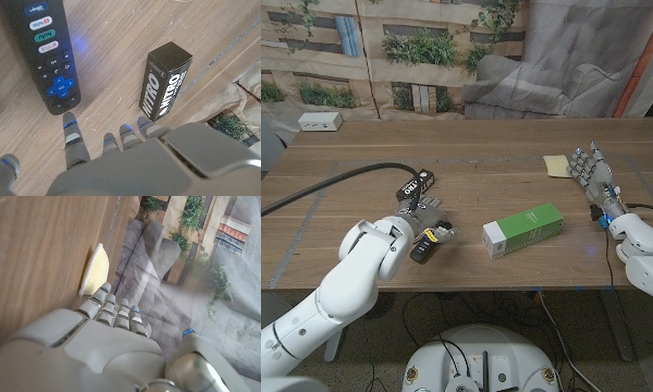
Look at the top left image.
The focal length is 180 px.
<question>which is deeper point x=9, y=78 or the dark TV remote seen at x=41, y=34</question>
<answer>point x=9, y=78</answer>
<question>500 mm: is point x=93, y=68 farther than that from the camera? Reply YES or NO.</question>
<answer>NO</answer>
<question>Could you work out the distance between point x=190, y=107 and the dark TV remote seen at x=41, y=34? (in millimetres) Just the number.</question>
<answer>526</answer>
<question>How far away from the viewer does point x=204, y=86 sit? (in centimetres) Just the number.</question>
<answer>52.9</answer>
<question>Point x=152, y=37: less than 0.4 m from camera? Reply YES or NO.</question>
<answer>YES</answer>
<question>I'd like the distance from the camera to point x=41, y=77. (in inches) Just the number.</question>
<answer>6.1</answer>
